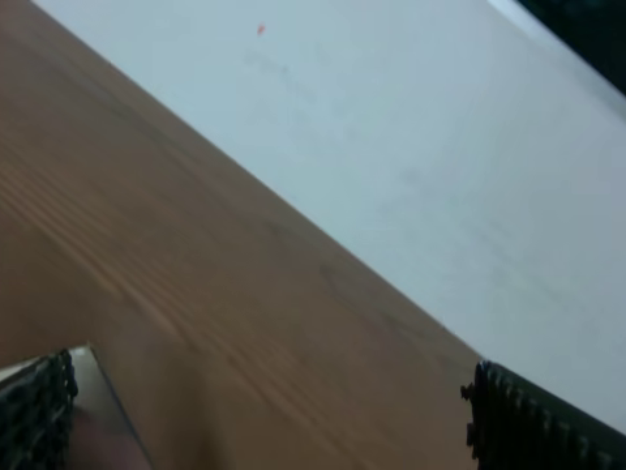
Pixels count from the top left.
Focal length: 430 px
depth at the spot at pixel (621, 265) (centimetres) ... 60.3
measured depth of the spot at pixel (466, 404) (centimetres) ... 53.5
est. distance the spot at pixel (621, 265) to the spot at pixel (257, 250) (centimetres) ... 49.9
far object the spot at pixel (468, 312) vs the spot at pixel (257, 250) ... spot at pixel (468, 312)
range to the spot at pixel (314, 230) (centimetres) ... 62.0
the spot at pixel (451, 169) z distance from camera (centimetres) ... 57.9
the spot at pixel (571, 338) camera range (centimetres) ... 65.6
